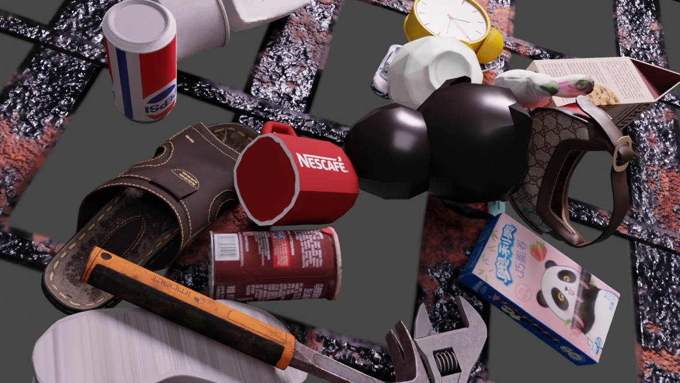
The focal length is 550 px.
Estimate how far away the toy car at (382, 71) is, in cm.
72.0
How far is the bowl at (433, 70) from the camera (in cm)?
67.3
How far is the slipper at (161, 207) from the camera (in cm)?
54.5
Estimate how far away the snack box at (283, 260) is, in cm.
53.5
